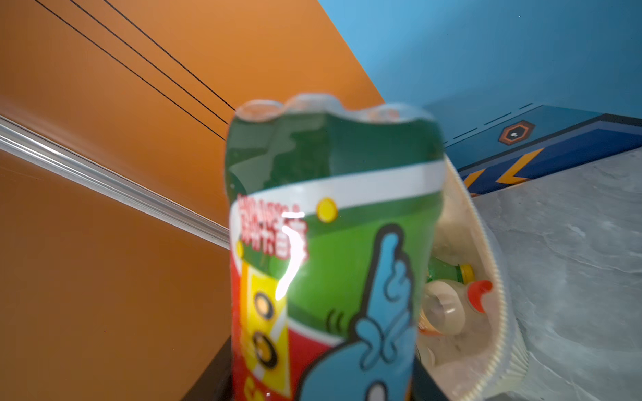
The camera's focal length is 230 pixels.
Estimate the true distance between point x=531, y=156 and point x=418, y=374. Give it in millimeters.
About 496 mm
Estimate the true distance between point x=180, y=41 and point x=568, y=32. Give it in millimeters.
About 476 mm
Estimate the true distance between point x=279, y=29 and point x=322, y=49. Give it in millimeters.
About 58 mm
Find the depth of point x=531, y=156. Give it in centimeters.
About 40.9 cm
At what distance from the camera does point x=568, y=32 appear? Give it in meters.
About 0.267 m
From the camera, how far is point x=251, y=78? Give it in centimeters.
About 34.0 cm
